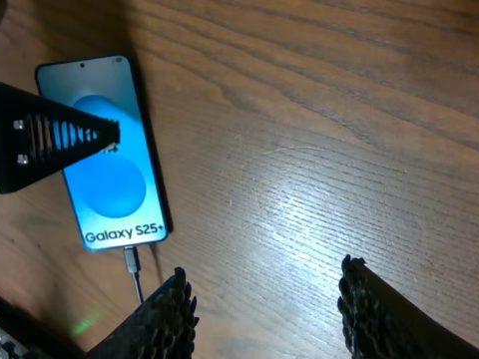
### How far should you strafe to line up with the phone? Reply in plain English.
To be in line with the phone, the fingertips should slide 5.0 inches left.

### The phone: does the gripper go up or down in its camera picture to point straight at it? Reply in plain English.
For the jaws to point directly at the phone, the camera frame direction is up.

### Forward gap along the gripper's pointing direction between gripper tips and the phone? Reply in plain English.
For the fingertips to be even with the phone, the arm must advance 7.2 inches.

